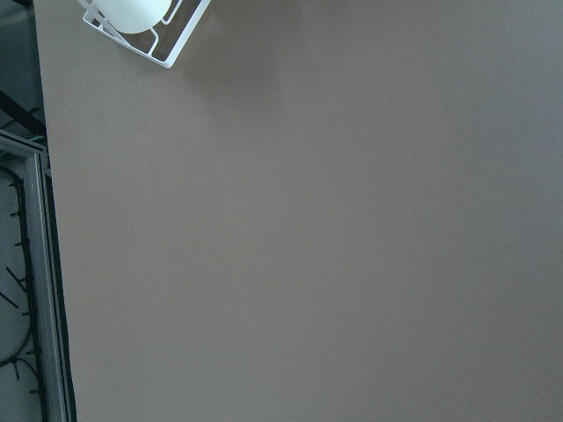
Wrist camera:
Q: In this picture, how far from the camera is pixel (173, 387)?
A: 445 mm
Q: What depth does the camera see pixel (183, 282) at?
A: 457 mm
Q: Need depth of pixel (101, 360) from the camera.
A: 461 mm
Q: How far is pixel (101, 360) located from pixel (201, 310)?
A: 130 mm
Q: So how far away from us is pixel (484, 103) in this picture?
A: 426 mm
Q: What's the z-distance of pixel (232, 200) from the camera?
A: 458 mm
